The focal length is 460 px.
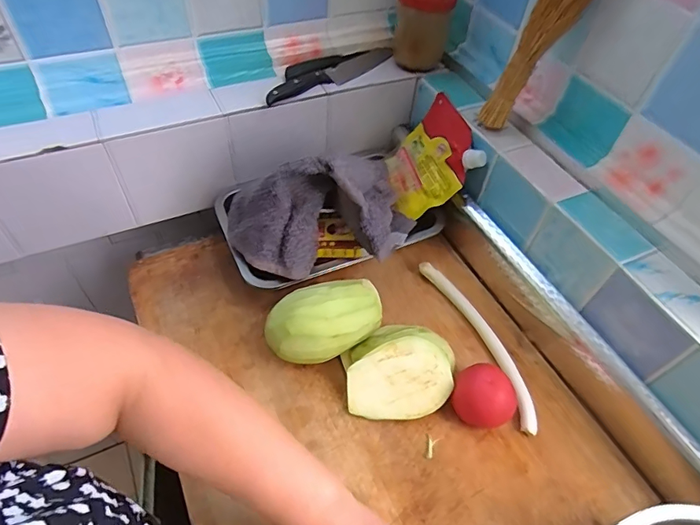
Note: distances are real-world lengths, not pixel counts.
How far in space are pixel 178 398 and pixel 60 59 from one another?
478 millimetres

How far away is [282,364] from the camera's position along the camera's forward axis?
553 millimetres

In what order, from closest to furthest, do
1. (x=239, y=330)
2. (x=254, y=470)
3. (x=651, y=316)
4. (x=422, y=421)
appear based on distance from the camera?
(x=254, y=470) < (x=651, y=316) < (x=422, y=421) < (x=239, y=330)

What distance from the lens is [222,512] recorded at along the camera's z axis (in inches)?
17.80

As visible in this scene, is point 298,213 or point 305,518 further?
point 298,213

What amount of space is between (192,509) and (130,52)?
548mm

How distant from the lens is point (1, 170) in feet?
1.694

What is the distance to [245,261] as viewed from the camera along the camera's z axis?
0.580 meters

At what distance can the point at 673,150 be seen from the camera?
477mm

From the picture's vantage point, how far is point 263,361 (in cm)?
55.1

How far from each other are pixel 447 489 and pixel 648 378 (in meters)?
0.240

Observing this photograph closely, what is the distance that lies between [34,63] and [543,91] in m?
0.638

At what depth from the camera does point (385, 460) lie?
48.9 centimetres

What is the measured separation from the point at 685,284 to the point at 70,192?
0.704 metres

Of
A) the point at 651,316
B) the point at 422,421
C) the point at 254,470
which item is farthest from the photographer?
the point at 422,421

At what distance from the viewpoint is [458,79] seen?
0.685m

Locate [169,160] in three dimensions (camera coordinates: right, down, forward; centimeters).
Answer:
(-23.9, -13.5, 60.4)

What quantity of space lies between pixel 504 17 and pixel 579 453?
0.552m

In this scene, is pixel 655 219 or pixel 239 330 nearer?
pixel 655 219

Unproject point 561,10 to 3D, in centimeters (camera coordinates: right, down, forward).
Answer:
(22.5, -26.9, 48.8)

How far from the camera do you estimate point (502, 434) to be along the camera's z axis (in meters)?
0.511

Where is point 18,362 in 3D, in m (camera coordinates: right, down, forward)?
(-0.196, 0.059, 0.270)

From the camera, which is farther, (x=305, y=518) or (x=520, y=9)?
(x=520, y=9)
